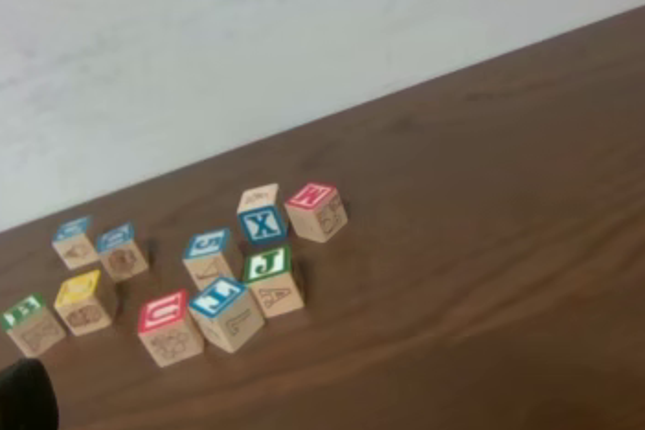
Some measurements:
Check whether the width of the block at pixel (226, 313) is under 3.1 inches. yes
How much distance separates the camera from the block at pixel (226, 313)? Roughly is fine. 14 inches
